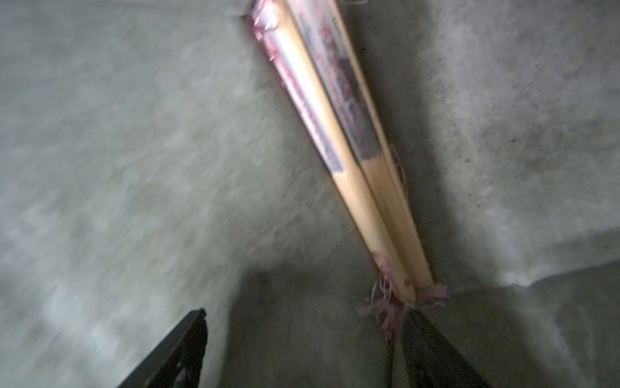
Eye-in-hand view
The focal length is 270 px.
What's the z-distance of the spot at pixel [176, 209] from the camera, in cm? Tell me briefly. From the viewpoint of this photo, the spot at pixel [176, 209] is 11.4 cm away.
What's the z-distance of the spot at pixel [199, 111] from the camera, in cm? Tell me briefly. From the viewpoint of this photo, the spot at pixel [199, 111] is 12.0 cm away.
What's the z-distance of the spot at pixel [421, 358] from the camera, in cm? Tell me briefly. From the viewpoint of this photo, the spot at pixel [421, 358] is 8.7 cm away.
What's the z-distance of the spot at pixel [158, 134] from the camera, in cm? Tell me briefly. From the viewpoint of this photo, the spot at pixel [158, 134] is 10.8 cm away.
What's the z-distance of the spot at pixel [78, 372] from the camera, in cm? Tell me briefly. From the viewpoint of this photo, the spot at pixel [78, 372] is 8.8 cm away.
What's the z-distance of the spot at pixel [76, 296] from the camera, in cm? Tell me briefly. From the viewpoint of this photo, the spot at pixel [76, 296] is 8.9 cm away.
